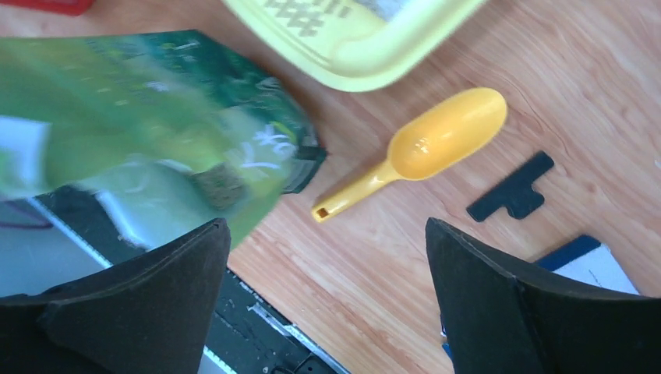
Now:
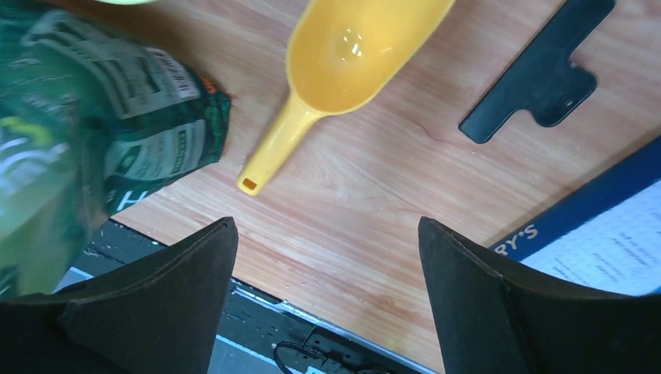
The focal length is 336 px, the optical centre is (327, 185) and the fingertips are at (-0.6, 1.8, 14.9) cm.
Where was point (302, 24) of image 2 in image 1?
[408, 125]
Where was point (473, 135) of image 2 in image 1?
[474, 216]
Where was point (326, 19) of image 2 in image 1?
[417, 128]
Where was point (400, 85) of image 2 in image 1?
[438, 176]
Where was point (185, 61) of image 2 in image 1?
[314, 124]
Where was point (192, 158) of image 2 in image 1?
[295, 183]
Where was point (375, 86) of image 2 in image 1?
[433, 170]
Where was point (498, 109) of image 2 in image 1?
[491, 203]
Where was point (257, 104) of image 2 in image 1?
[344, 163]
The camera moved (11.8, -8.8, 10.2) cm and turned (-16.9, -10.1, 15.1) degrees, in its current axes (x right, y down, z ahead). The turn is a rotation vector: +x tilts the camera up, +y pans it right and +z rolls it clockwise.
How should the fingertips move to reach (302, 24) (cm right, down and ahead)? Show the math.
In image 1: (408, 125)
Lens distortion: small
Corrected for the turn = (408, 125) rotated by (16.9, 10.1, -15.1) degrees = (451, -25)
Shift in x = 451 - 302 = 149 px
Pixels from centre = 451 - 327 = 124 px
Depth = (focal length × move right - pixels from centre × move ahead) / shift = (336 × 11.8 - 124 × 10.2) / 149 = (3964.8 - 1264.8) / 149 = 2700 / 149 = 18.1 cm
Right of the camera = (x - centre x) × depth / focal length = (302 - 327) × 18.1 / 336 = -1.3 cm
Down from the camera = (y - centre y) × depth / focal length = (24 - 185) × 18.1 / 336 = -8.7 cm
From the fingertips = (right, down, depth) - fingertips = (-1.3, -8.7, 18.1) - (-0.6, 1.8, 14.9) = (-0.7, -10.5, 3.2) cm
Between the fingers? no
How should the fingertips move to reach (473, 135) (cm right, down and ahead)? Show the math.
In image 1: (474, 216)
Lens distortion: small
Corrected for the turn = (474, 216) rotated by (16.9, 10.1, -15.1) degrees = (548, 61)
Shift in x = 548 - 473 = 75 px
Pixels from centre = 548 - 327 = 221 px
Depth = (focal length × move right - pixels from centre × move ahead) / shift = (336 × 11.8 - 221 × 10.2) / 75 = (3964.8 - 2254.2) / 75 = 1710.6 / 75 = 22.8 cm
Right of the camera = (x - centre x) × depth / focal length = (473 - 327) × 22.8 / 336 = 9.9 cm
Down from the camera = (y - centre y) × depth / focal length = (135 - 185) × 22.8 / 336 = -3.4 cm
From the fingertips = (right, down, depth) - fingertips = (9.9, -3.4, 22.8) - (-0.6, 1.8, 14.9) = (10.5, -5.2, 7.9) cm
Between the fingers? no
